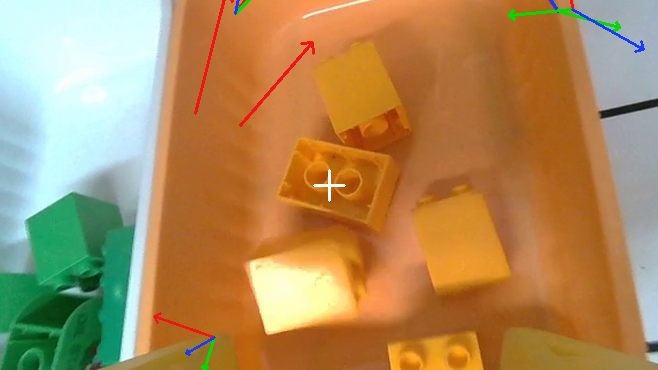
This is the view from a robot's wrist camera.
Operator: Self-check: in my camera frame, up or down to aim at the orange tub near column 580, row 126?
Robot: up
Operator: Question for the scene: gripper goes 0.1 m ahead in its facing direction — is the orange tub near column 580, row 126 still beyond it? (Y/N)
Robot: N
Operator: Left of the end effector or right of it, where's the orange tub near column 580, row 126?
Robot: right
